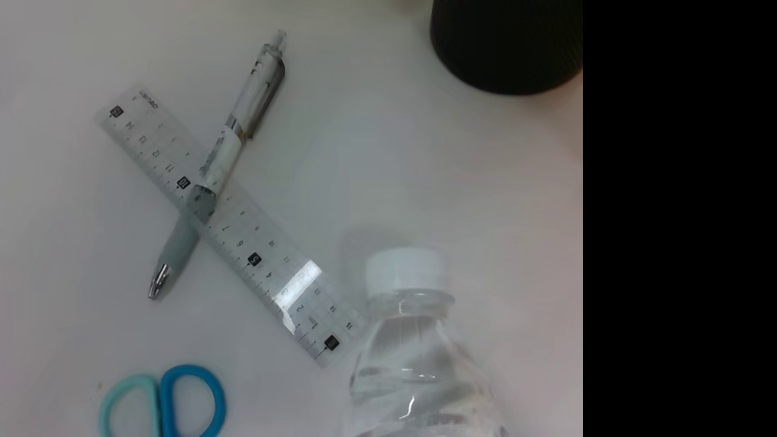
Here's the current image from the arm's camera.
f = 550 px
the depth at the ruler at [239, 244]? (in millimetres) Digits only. 253
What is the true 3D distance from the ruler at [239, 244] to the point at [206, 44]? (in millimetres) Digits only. 114
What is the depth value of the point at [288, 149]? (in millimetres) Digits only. 268
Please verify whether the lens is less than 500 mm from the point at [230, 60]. yes
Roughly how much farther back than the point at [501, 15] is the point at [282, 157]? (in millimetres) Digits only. 45
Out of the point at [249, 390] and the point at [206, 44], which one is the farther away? point at [206, 44]
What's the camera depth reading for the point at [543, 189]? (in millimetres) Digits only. 246
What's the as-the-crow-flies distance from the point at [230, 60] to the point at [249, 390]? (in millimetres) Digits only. 165
